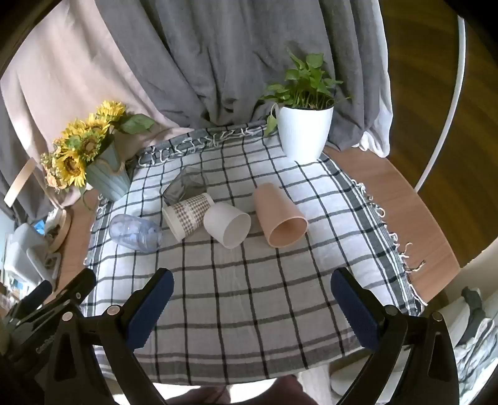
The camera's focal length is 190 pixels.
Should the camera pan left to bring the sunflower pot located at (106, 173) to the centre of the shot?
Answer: yes
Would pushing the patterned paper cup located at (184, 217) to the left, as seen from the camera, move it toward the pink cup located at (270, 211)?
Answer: no
